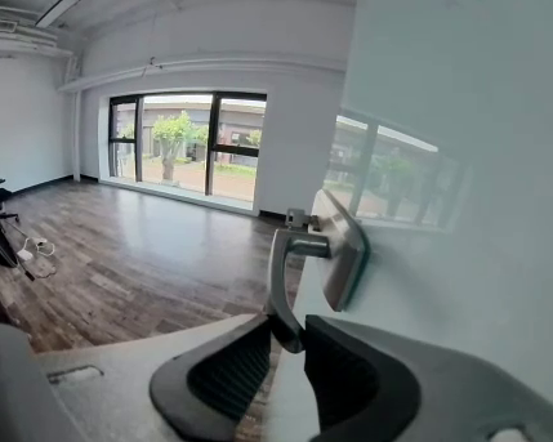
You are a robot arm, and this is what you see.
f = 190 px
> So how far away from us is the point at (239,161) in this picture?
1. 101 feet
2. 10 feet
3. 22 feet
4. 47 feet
2.
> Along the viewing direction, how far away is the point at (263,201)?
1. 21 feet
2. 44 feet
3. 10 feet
3.
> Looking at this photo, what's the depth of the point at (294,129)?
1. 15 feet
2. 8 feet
2.
